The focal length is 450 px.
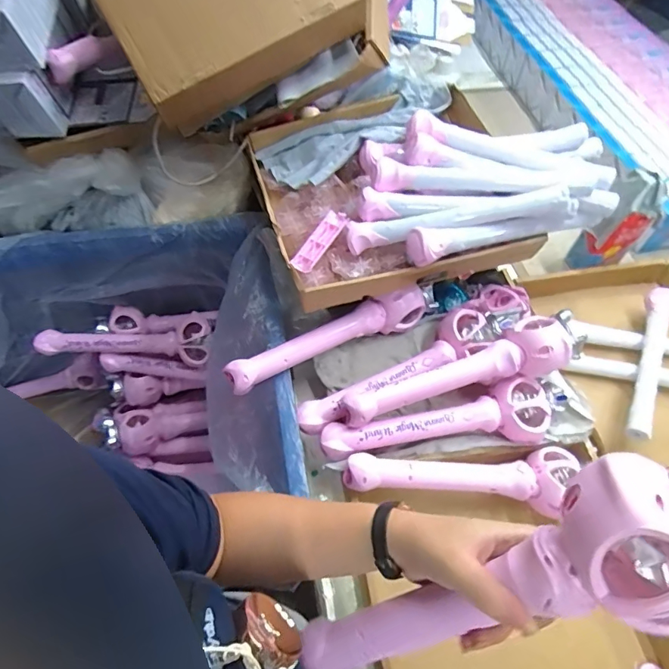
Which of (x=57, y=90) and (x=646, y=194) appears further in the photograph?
(x=646, y=194)

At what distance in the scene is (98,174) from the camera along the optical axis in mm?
762

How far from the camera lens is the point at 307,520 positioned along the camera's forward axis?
395 millimetres

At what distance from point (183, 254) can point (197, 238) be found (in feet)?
0.157

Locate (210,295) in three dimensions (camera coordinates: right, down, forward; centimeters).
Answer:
(-26.6, -8.4, 97.5)

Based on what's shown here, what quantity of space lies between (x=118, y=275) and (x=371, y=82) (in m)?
0.617

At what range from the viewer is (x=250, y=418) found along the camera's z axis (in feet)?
2.178

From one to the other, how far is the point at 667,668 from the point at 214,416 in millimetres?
688

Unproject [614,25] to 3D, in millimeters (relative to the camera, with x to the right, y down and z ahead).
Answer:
(816, -903, 1322)

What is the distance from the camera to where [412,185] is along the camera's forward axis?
67.1 centimetres

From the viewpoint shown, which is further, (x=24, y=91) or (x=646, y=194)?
(x=646, y=194)

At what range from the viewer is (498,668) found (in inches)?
21.99

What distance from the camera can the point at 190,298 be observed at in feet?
3.171

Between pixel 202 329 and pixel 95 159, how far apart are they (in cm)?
35.4

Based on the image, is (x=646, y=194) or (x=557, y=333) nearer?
(x=557, y=333)

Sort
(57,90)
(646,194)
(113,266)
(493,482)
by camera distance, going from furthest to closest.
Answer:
(113,266) → (646,194) → (57,90) → (493,482)

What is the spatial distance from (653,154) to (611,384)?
1.905 feet

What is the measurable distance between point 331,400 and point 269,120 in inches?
19.96

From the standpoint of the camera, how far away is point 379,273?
0.643 meters

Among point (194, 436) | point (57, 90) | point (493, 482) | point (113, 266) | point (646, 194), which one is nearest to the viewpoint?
point (493, 482)

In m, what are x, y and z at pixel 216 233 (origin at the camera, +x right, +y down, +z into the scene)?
(-0.217, -0.185, 0.828)

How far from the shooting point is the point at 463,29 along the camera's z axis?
102.0 cm

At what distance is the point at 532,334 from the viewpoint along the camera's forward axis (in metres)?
0.638
